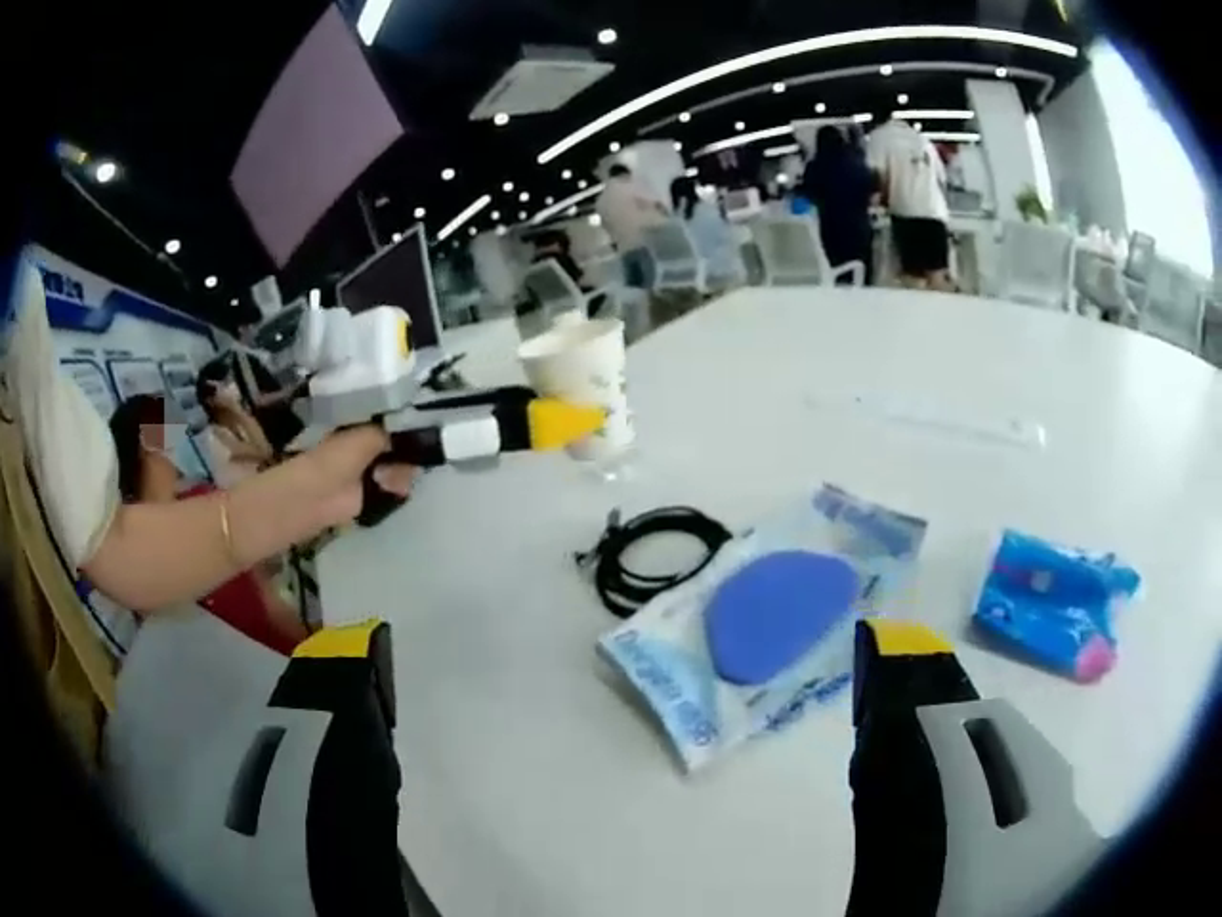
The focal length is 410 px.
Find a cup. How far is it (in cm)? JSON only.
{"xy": [579, 367], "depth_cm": 23.1}
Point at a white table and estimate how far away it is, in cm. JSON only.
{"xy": [917, 363], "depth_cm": 43.0}
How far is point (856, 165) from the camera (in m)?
1.63
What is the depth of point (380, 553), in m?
0.43
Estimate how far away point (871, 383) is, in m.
0.43
